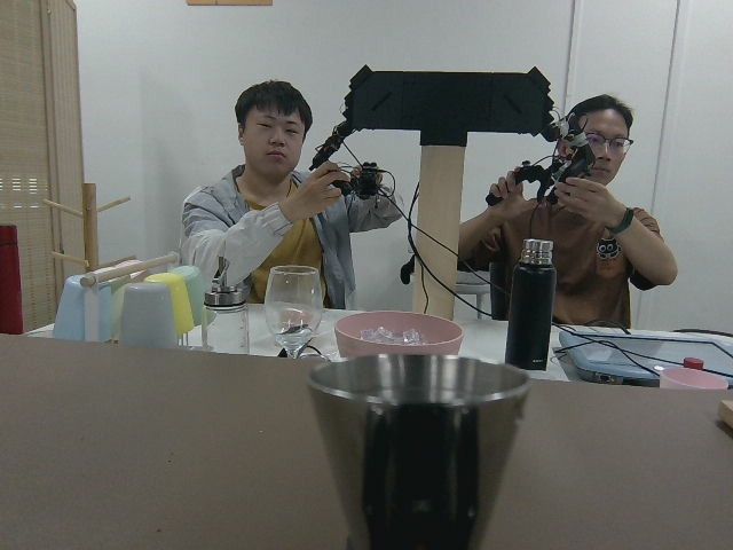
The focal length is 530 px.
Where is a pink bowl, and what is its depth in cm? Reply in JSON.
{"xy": [441, 332], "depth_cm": 85.0}
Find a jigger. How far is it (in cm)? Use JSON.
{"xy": [418, 429], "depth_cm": 19.9}
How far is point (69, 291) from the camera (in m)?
0.718
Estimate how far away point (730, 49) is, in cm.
222.6
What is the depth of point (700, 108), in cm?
227.5
